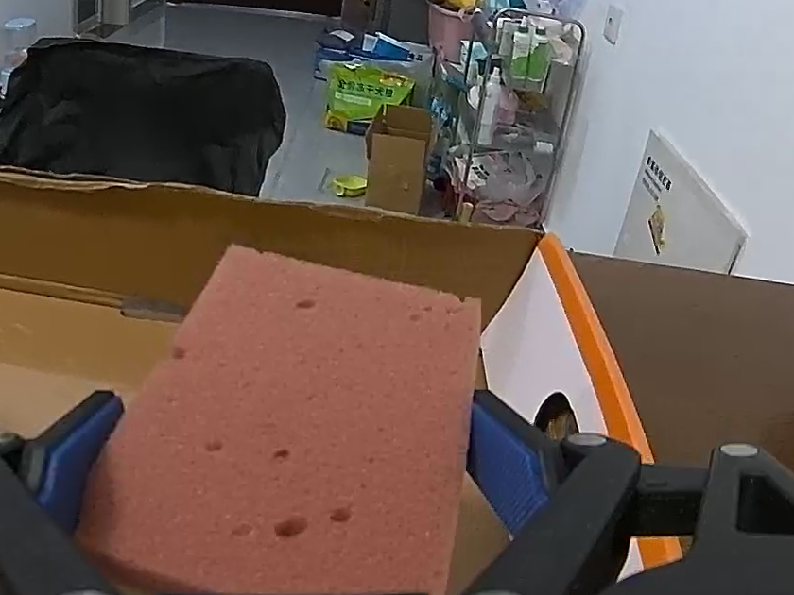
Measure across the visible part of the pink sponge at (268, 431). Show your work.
Actual size ≈ 6.6 cm
Edge pixels: (125, 404), (465, 469)
Apparent size = √((465 - 125)² + (469 - 404)²) = 346 px
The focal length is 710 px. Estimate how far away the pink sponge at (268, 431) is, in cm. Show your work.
Distance = focal length · actual size / apparent size = 710 · 6.6 / 346 = 13.5 cm
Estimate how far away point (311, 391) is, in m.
0.138
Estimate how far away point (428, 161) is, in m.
2.005
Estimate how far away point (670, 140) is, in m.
1.181
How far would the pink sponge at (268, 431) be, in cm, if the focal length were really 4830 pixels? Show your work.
Distance = focal length · actual size / apparent size = 4830 · 6.6 / 346 = 92.1 cm
